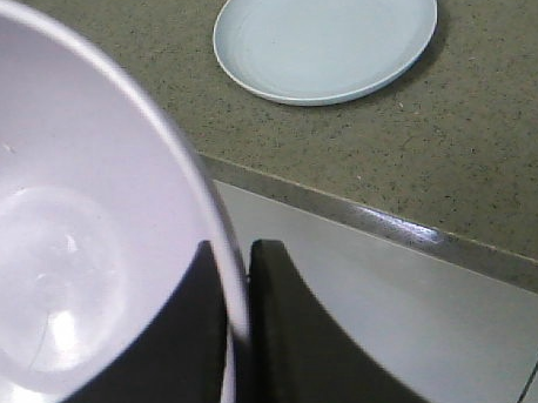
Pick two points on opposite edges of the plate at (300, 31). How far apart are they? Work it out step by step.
Actual span ≈ 22.1 cm
Edge pixels: (214, 44), (435, 12)
Apparent span = √((435 - 214)² + (44 - 12)²) = 223 px
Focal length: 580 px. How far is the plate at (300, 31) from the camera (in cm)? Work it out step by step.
Depth = focal length × actual span / apparent span = 580 × 22.1 / 223 = 57.5 cm
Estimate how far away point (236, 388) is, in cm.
9.5
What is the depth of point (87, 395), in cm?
6.6
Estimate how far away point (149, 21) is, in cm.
70.5
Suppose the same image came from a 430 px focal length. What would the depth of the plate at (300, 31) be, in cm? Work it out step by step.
Depth = focal length × actual span / apparent span = 430 × 22.1 / 223 = 42.6 cm
